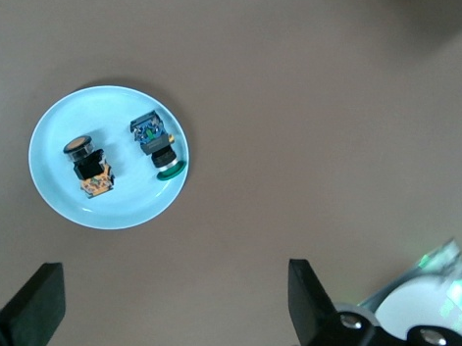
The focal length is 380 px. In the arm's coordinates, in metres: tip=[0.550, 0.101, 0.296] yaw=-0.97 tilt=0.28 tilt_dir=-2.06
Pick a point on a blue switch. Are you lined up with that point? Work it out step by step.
Blue switch: pixel (154, 142)
Going straight down, the gripper lands at: (158, 93)
Error right in the image ≈ -0.008 m
Error up in the image ≈ -0.049 m
Image right, in the arm's axes = (cos(yaw), sin(yaw)) = (cos(-0.97), sin(-0.97)) = (0.565, -0.825)
Image up, in the arm's axes = (-sin(yaw), cos(yaw)) = (0.825, 0.565)
Move = error right × image right + error up × image up = -0.008 × (0.565, -0.825) + (-0.049) × (0.825, 0.565) = (-0.045, -0.021) m
Target = tip + move = (0.550, 0.101) + (-0.045, -0.021) = (0.505, 0.080) m
Distance to move = √((-0.045)² + (-0.021)²) = 0.050 m
Lined up (within 0.02 m)? 0.050 ≥ 0.02, so no
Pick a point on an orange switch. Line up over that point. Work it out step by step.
Orange switch: pixel (88, 168)
Going straight down, the gripper lands at: (158, 93)
Error right in the image ≈ -0.084 m
Error up in the image ≈ -0.075 m
Image right, in the arm's axes = (cos(yaw), sin(yaw)) = (cos(-0.97), sin(-0.97)) = (0.565, -0.825)
Image up, in the arm's axes = (-sin(yaw), cos(yaw)) = (0.825, 0.565)
Move = error right × image right + error up × image up = -0.084 × (0.565, -0.825) + (-0.075) × (0.825, 0.565) = (-0.109, 0.027) m
Target = tip + move = (0.550, 0.101) + (-0.109, 0.027) = (0.441, 0.128) m
Distance to move = √((-0.109)² + 0.027²) = 0.112 m
Already lined up (within 0.02 m)? 0.112 ≥ 0.02, so no
